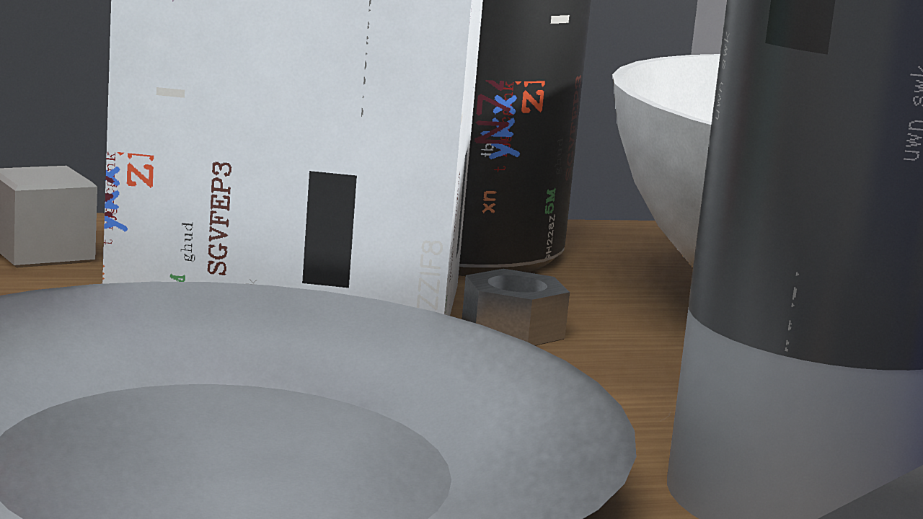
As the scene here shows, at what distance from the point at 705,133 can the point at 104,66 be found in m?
0.456

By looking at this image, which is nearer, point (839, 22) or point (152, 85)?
point (839, 22)

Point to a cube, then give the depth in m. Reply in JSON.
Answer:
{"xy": [47, 216], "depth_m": 0.478}

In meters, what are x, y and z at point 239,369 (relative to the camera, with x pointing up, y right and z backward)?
(-0.026, -0.052, -0.392)

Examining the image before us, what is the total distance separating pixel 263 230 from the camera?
430 mm

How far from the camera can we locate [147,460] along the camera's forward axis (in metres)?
0.340

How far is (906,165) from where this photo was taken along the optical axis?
0.312 meters

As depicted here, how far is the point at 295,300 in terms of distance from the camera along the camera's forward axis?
1.357ft

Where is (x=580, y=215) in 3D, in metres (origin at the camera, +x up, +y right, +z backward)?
(0.023, 0.064, -0.896)

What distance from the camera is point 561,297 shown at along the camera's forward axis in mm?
451

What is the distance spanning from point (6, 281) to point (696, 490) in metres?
0.216

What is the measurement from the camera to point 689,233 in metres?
0.443

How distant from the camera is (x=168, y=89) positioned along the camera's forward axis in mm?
422

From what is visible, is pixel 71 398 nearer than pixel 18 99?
Yes

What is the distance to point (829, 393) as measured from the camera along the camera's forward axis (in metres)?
0.324

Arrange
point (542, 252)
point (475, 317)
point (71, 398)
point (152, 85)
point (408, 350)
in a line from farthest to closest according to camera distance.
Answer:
point (542, 252)
point (475, 317)
point (152, 85)
point (408, 350)
point (71, 398)

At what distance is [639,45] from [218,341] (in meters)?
0.521

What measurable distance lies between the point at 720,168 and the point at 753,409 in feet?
0.159
